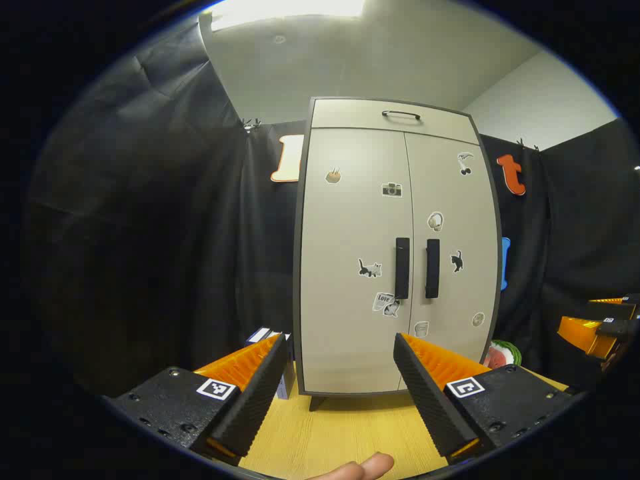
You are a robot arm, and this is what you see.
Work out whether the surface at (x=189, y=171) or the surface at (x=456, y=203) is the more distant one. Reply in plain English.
Between the surface at (x=189, y=171) and the surface at (x=456, y=203), the greater distance from the camera belongs to the surface at (x=189, y=171).
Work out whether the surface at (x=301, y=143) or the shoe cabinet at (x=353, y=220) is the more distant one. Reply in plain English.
Between the surface at (x=301, y=143) and the shoe cabinet at (x=353, y=220), the greater distance from the camera belongs to the surface at (x=301, y=143).
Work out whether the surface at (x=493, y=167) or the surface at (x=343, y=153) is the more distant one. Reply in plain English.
Between the surface at (x=493, y=167) and the surface at (x=343, y=153), the greater distance from the camera belongs to the surface at (x=493, y=167).
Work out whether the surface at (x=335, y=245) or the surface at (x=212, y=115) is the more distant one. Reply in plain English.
Between the surface at (x=335, y=245) and the surface at (x=212, y=115), the greater distance from the camera belongs to the surface at (x=212, y=115).
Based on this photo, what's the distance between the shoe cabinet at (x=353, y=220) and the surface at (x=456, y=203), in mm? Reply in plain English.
Measured point to point, the shoe cabinet at (x=353, y=220) and the surface at (x=456, y=203) are 261 millimeters apart.
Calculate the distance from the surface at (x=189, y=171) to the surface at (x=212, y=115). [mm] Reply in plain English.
Taking depth into account, the surface at (x=189, y=171) and the surface at (x=212, y=115) are 283 millimeters apart.
